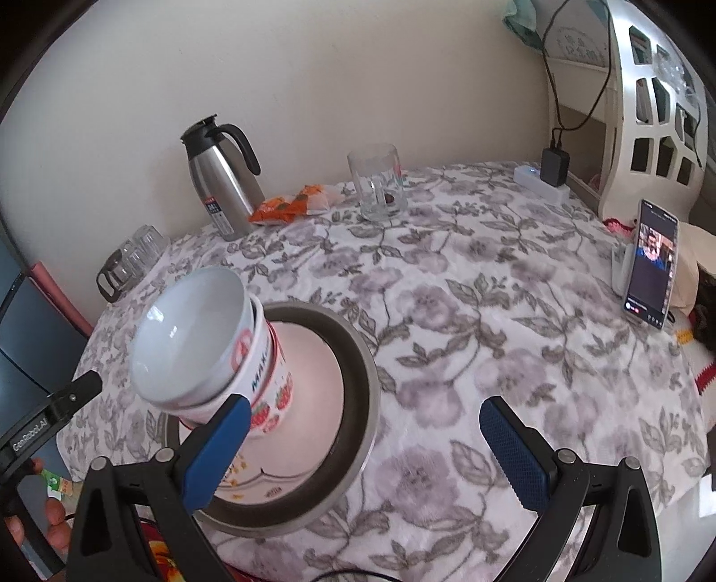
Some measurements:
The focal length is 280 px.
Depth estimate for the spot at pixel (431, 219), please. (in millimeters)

It's about 410mm away.

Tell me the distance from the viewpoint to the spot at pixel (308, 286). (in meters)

Estimated at 0.382m.

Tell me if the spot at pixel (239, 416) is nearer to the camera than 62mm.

No

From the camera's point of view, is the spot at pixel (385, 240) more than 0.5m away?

No

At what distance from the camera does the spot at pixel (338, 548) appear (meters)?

Its depth is about 0.173m.

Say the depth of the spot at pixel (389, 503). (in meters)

About 0.194m from the camera.

